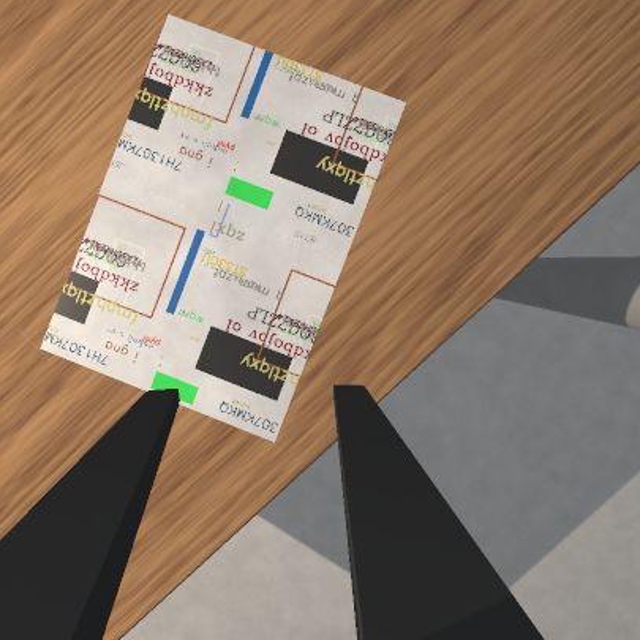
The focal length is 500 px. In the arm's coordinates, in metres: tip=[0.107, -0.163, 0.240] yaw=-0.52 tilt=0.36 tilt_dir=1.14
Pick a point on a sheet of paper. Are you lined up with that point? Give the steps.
Sheet of paper: pixel (222, 226)
Where the gripper would land: (299, 303)
Offset right in the picture ~ -0.062 m
Offset up in the picture ~ 0.065 m
Picture right, in the arm's axes = (cos(yaw), sin(yaw)) = (cos(-0.52), sin(-0.52)) = (0.868, -0.497)
Picture up, in the arm's axes = (-sin(yaw), cos(yaw)) = (0.497, 0.868)
Move = offset right * picture right + offset up * picture up = -0.062 * (0.868, -0.497) + 0.065 * (0.497, 0.868) = (-0.022, 0.087) m
Goal = tip + move = (0.107, -0.163) + (-0.022, 0.087) = (0.085, -0.076) m
Length of the move = sqrt((-0.022)**2 + 0.087**2) = 0.090 m
Lined up (within 0.02 m)? 0.090 >= 0.02, so no
